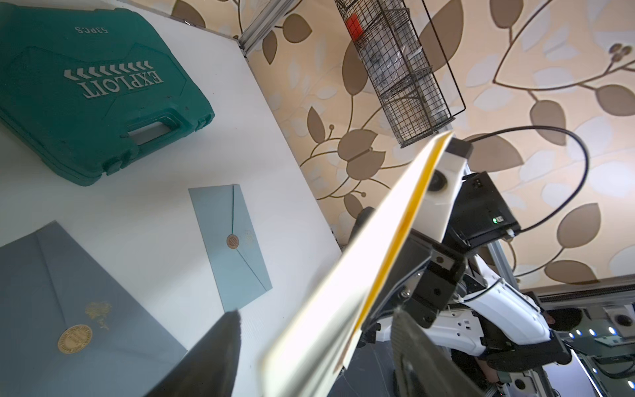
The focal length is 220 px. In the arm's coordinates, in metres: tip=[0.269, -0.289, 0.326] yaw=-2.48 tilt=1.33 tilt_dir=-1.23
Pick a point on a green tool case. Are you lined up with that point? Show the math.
Green tool case: at (93, 77)
Where the gripper would land, going straight down: (96, 369)
Error right in the picture ≈ -0.165 m
Error up in the picture ≈ 0.276 m
Picture right, in the arm's axes = (cos(yaw), sin(yaw)) = (cos(-2.48), sin(-2.48)) = (-0.789, -0.614)
Picture up, in the arm's axes = (-sin(yaw), cos(yaw)) = (0.614, -0.789)
Move = error right × picture right + error up × picture up = -0.165 × (-0.789, -0.614) + 0.276 × (0.614, -0.789) = (0.300, -0.116) m
Target = tip + move = (0.269, -0.289) + (0.300, -0.116) = (0.569, -0.405) m
Length of the move = √(0.300² + (-0.116)²) = 0.322 m
Lined up (within 0.02 m)? 0.322 ≥ 0.02, so no
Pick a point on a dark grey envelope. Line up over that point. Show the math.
Dark grey envelope: at (58, 291)
Where the gripper would land, going straight down: (96, 369)
Error right in the picture ≈ -0.067 m
Error up in the picture ≈ 0.060 m
Picture right, in the arm's axes = (cos(yaw), sin(yaw)) = (cos(-2.48), sin(-2.48)) = (-0.789, -0.614)
Picture up, in the arm's axes = (-sin(yaw), cos(yaw)) = (0.614, -0.789)
Move = error right × picture right + error up × picture up = -0.067 × (-0.789, -0.614) + 0.060 × (0.614, -0.789) = (0.090, -0.006) m
Target = tip + move = (0.269, -0.289) + (0.090, -0.006) = (0.359, -0.295) m
Length of the move = √(0.090² + (-0.006)²) = 0.090 m
Lined up already (within 0.02 m)? 0.090 ≥ 0.02, so no
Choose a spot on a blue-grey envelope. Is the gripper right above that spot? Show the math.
Blue-grey envelope: at (239, 269)
Where the gripper would land, going straight down: (96, 369)
Error right in the picture ≈ 0.140 m
Error up in the picture ≈ 0.150 m
Picture right, in the arm's axes = (cos(yaw), sin(yaw)) = (cos(-2.48), sin(-2.48)) = (-0.789, -0.614)
Picture up, in the arm's axes = (-sin(yaw), cos(yaw)) = (0.614, -0.789)
Move = error right × picture right + error up × picture up = 0.140 × (-0.789, -0.614) + 0.150 × (0.614, -0.789) = (-0.018, -0.204) m
Target = tip + move = (0.269, -0.289) + (-0.018, -0.204) = (0.251, -0.493) m
Length of the move = √((-0.018)² + (-0.204)²) = 0.205 m
Lined up (within 0.02 m)? 0.205 ≥ 0.02, so no
